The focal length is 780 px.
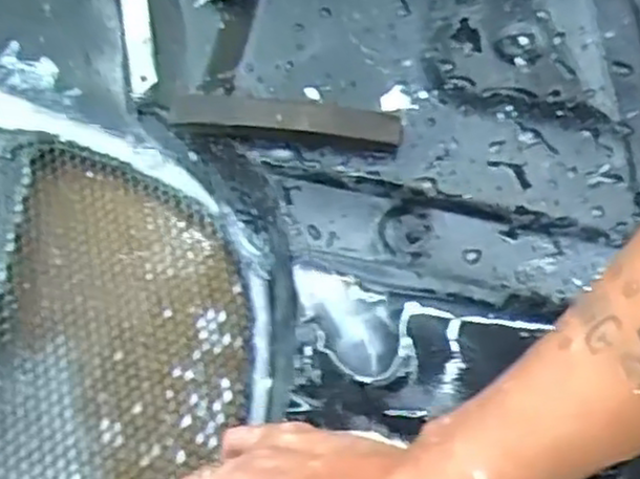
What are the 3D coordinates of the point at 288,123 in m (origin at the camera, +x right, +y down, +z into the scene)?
(-0.019, -0.069, 0.461)

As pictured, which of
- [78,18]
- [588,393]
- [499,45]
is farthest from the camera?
[78,18]

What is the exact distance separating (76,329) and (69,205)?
0.08 meters

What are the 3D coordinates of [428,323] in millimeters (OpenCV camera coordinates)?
(58, 45, 418)

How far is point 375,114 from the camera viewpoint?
0.47 meters

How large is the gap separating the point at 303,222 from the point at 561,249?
0.475ft

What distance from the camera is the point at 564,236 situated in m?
0.44

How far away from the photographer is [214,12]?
0.54 meters

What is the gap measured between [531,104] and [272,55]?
0.541 ft

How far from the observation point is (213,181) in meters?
0.50

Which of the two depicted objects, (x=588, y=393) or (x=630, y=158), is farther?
(x=630, y=158)

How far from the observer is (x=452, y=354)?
1.341 feet

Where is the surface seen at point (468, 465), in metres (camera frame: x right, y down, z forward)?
(0.055, 0.084, 0.289)

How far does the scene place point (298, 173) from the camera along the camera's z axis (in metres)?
0.46

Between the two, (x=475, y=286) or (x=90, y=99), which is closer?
(x=475, y=286)

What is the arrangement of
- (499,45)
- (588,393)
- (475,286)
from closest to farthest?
(588,393), (475,286), (499,45)

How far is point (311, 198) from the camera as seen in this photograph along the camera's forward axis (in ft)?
1.49

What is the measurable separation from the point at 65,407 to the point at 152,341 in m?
0.06

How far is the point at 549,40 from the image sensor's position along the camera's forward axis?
0.50 metres

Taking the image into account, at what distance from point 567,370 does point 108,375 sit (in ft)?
0.89

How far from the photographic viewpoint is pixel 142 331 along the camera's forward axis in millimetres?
456

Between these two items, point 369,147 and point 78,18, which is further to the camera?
point 78,18

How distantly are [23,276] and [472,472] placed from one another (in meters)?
0.30
